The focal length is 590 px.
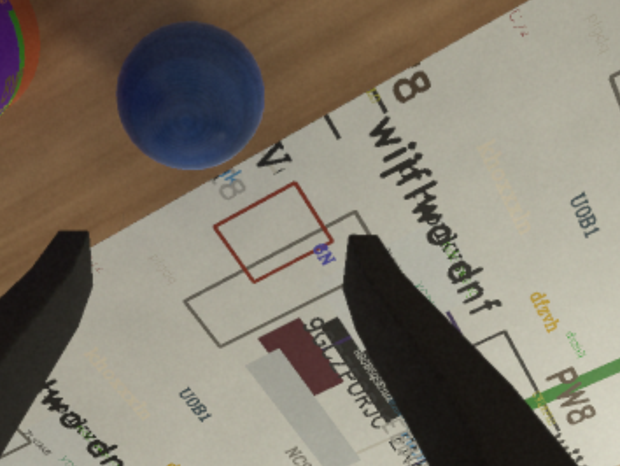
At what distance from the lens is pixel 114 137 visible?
189 mm

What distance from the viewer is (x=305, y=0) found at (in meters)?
0.175

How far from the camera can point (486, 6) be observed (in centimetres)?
18.3

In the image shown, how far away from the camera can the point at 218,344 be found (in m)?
0.237

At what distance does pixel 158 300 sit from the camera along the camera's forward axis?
223 millimetres

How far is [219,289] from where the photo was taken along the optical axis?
0.224 m

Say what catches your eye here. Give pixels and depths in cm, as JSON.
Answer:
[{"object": "ball", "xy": [190, 95], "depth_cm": 14.4}]

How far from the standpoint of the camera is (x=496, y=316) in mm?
245

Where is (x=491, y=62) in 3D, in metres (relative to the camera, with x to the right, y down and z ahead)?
(0.058, -0.056, 0.192)

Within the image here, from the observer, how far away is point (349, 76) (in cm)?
18.9

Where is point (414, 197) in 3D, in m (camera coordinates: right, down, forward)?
(0.036, -0.014, 0.214)
